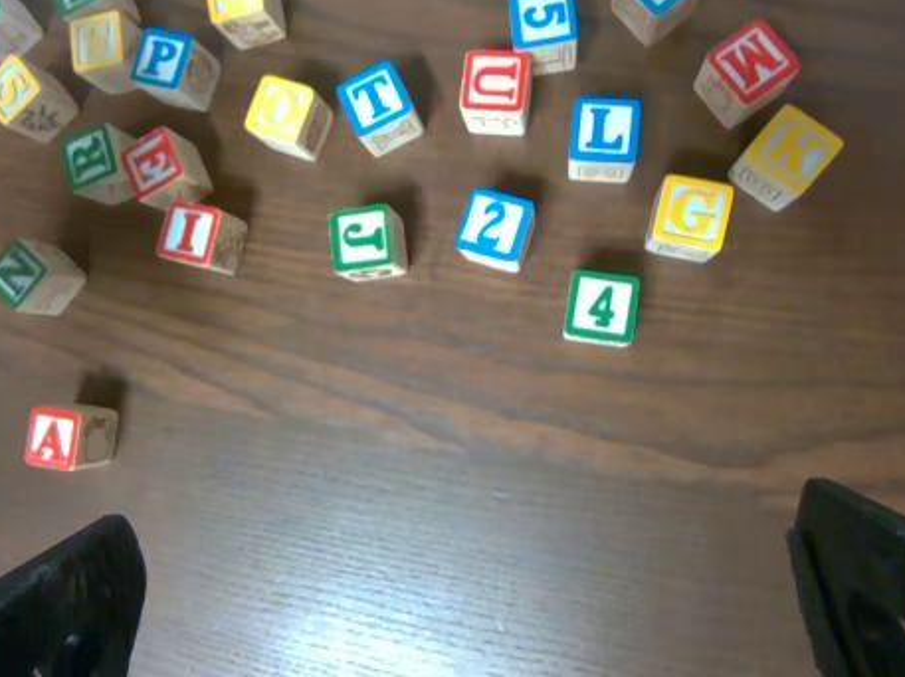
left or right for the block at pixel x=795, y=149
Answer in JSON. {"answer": "right"}
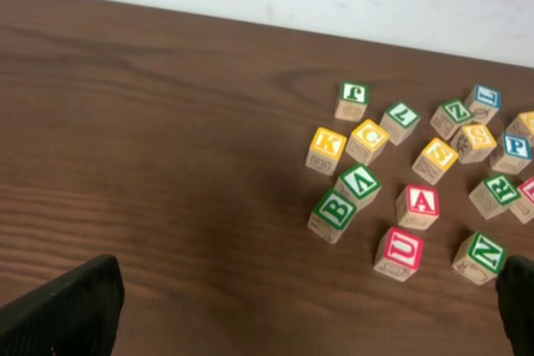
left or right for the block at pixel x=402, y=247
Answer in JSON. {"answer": "right"}
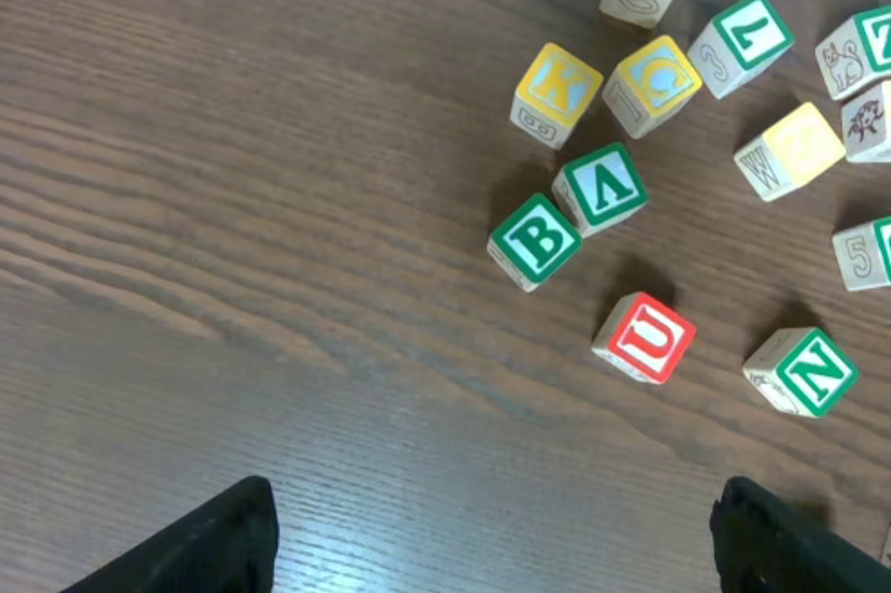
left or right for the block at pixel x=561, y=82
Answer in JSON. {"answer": "right"}
